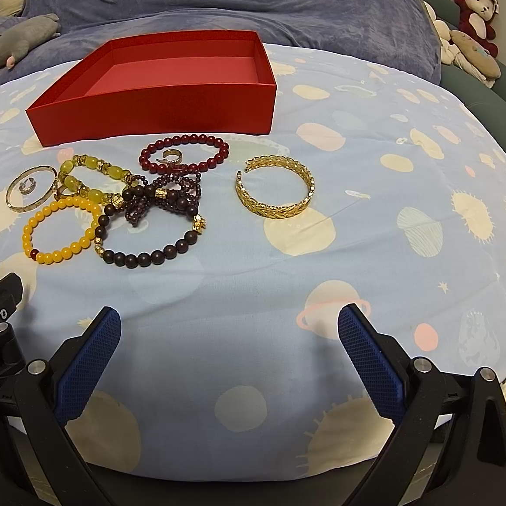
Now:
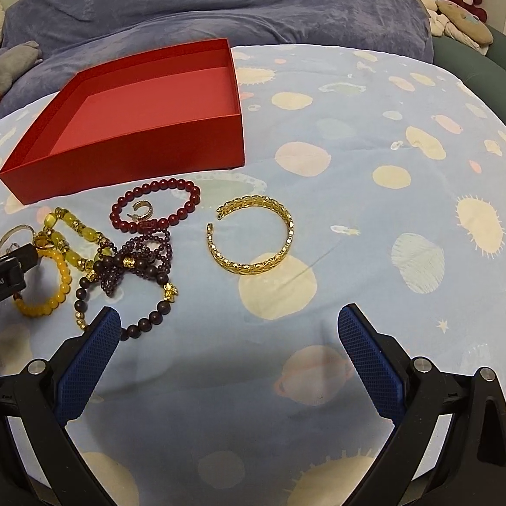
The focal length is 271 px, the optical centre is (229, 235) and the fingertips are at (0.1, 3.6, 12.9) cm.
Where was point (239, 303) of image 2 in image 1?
[265, 240]
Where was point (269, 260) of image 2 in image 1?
[293, 206]
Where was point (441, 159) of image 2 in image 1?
[440, 159]
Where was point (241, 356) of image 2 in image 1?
[266, 286]
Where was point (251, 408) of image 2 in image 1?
[275, 339]
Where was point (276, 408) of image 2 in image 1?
[299, 342]
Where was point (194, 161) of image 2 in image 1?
[223, 123]
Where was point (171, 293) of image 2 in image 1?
[199, 224]
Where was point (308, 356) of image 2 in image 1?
[330, 290]
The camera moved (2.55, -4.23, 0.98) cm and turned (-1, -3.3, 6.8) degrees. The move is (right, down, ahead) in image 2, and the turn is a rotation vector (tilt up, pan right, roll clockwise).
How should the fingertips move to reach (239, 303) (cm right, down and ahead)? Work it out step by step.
Match in image 1: (265, 240)
Lens distortion: small
With the camera's turn undone = (265, 240) rotated by (1, 3.3, -6.8) degrees = (281, 230)
Parallax in y = 230 − 303 = -73 px
Pixels from centre = 230 − 235 = -5 px
Depth = (focal length × move down − pixels from centre × move ahead) ÷ parallax = (271 × (-4.23) − (-5) × 0.98) ÷ (-73) = (-1146.33 − (-4.9)) ÷ (-73) = -1141.43 ÷ (-73) = 15.6 cm
Right of the camera = (x − centre x) × depth ÷ focal length = (239 − 229) × 15.6 ÷ 271 = 0.6 cm
Down from the camera = (y − centre y) × depth ÷ focal length = (303 − 235) × 15.6 ÷ 271 = 3.9 cm
From the fingertips = (right, down, depth) − fingertips = (0.6, 3.9, 15.6) − (0.1, 3.6, 12.9) = (0.5, 0.3, 2.7) cm
Would the fingertips close on that exact spot? no
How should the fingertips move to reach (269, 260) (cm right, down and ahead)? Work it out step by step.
Match in image 1: (293, 206)
Lens distortion: small
With the camera's turn undone = (293, 206) rotated by (1, 3.3, -6.8) degrees = (306, 192)
Parallax in y = 192 − 260 = -68 px
Pixels from centre = 192 − 235 = -43 px
Depth = (focal length × move down − pixels from centre × move ahead) ÷ parallax = (271 × (-4.23) − (-43) × 0.98) ÷ (-68) = (-1146.33 − (-42.14)) ÷ (-68) = -1104.19 ÷ (-68) = 16.2 cm
Right of the camera = (x − centre x) × depth ÷ focal length = (269 − 229) × 16.2 ÷ 271 = 2.4 cm
Down from the camera = (y − centre y) × depth ÷ focal length = (260 − 235) × 16.2 ÷ 271 = 1.5 cm
From the fingertips = (right, down, depth) − fingertips = (2.4, 1.5, 16.2) − (0.1, 3.6, 12.9) = (2.3, -2.1, 3.3) cm
Would the fingertips close on that exact spot? no
